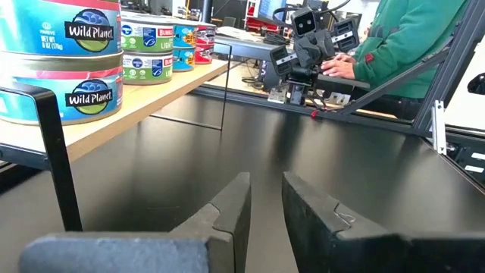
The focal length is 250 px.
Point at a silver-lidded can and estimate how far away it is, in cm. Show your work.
Pixel: (147, 67)
Edge pixels: (147, 53), (148, 84)
Size in the image = sqrt((148 - 147)**2 + (84 - 53)**2) = 31 px
True size ~ 3.2 cm
Depth = focal length * true size / size in the image = 250 * 3.2 / 31 = 25.8 cm
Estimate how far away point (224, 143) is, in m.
0.516
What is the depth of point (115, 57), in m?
0.174
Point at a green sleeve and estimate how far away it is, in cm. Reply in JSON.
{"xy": [427, 19], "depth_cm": 71.0}
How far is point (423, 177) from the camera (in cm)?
50.0
